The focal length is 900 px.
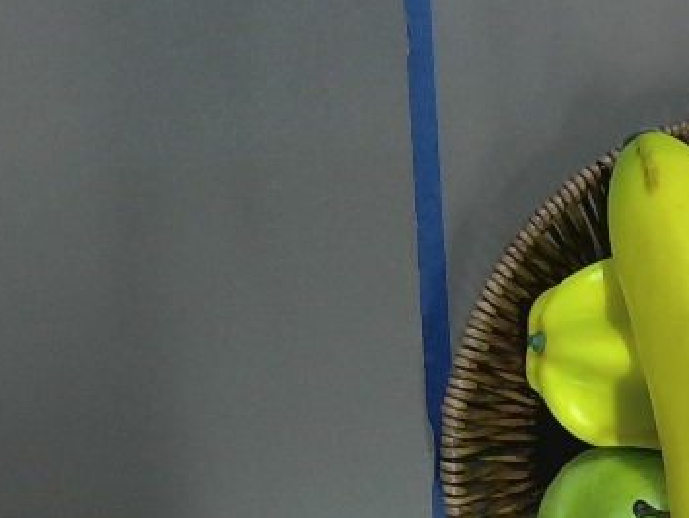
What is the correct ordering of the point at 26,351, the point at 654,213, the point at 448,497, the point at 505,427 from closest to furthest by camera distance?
the point at 654,213 < the point at 448,497 < the point at 505,427 < the point at 26,351

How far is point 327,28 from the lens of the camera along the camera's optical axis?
334 millimetres

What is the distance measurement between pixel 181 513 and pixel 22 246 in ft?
0.355

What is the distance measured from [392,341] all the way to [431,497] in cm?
6.0

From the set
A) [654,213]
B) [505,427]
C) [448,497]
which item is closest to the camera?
[654,213]

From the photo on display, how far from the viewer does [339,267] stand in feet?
1.080

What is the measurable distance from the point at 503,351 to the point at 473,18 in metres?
0.125

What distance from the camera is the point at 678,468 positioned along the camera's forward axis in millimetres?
221

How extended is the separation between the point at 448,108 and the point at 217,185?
0.289ft

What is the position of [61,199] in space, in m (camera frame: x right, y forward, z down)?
(-0.097, 0.328, -0.020)

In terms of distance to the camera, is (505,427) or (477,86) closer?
(505,427)

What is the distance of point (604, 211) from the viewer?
0.299m

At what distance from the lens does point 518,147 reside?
0.333 meters

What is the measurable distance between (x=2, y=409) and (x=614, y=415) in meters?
0.208

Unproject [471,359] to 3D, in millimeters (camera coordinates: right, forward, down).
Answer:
(41, 287, 32)

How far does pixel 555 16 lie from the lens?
33.6 cm

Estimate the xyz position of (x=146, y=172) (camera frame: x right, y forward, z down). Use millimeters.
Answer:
(-68, 329, -30)

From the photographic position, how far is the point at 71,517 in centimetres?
32.3

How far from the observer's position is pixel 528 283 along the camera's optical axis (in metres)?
0.295

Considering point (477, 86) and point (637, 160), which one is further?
point (477, 86)

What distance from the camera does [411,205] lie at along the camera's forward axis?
0.331 meters

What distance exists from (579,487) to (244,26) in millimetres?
197

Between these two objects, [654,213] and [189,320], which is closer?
[654,213]
